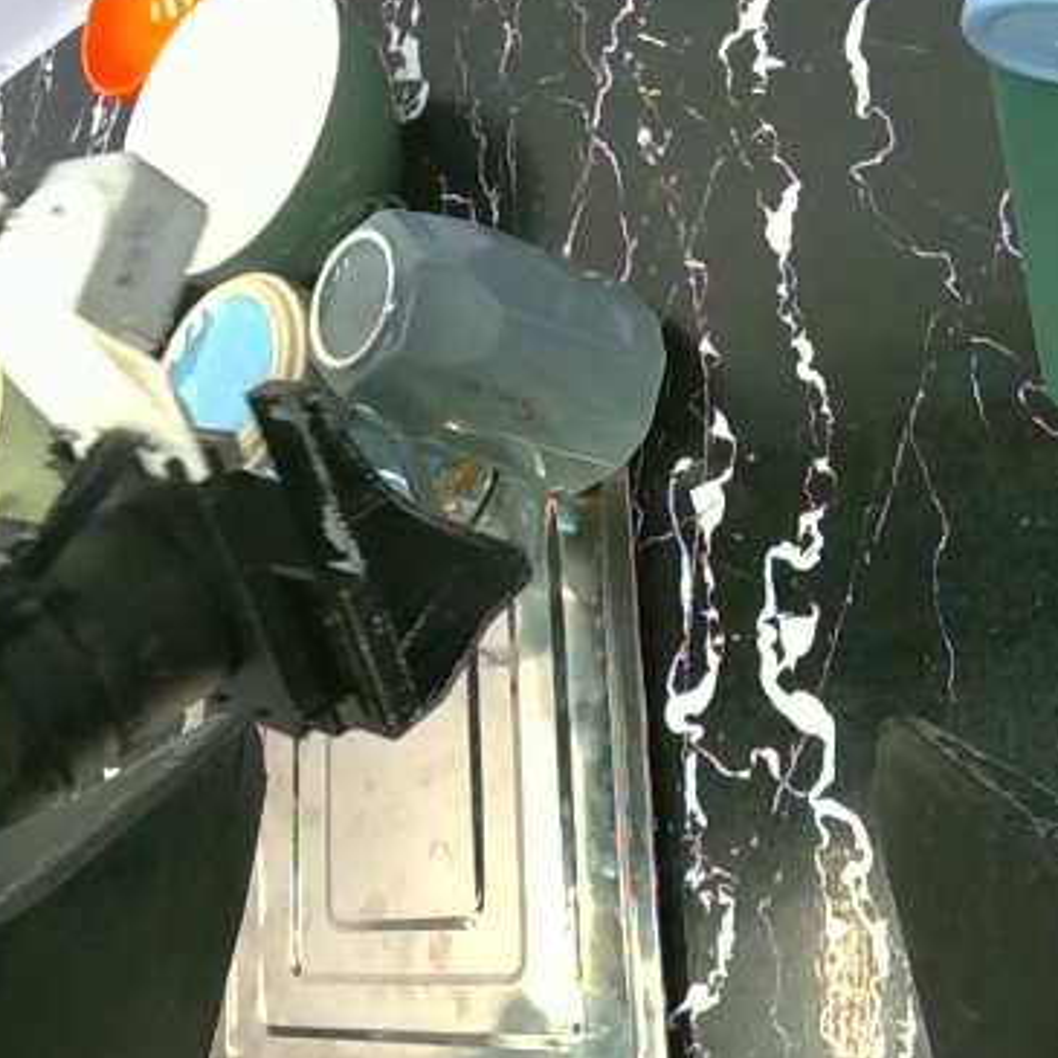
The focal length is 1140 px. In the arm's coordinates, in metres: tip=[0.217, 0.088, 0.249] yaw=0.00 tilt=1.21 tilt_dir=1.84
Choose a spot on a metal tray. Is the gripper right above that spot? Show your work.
Metal tray: pixel (442, 986)
Spot straight below the gripper: (1041, 820)
Gap right in the image ≈ -0.235 m
Gap up in the image ≈ -0.055 m
Image right, in the arm's axes = (cos(yaw), sin(yaw)) = (cos(0.00), sin(0.00)) = (1.000, 0.000)
Image up, in the arm's axes = (-sin(yaw), cos(yaw)) = (0.000, 1.000)
Move = gap right · image right + gap up · image up = -0.235 · (1.000, 0.000) + (-0.055) · (0.000, 1.000) = (-0.235, -0.055) m
Goal = tip + move = (0.217, 0.088) + (-0.235, -0.055) = (-0.018, 0.033) m
Distance to move = √((-0.235)² + (-0.055)²) = 0.241 m
Lined up (within 0.02 m)? 0.241 ≥ 0.02, so no
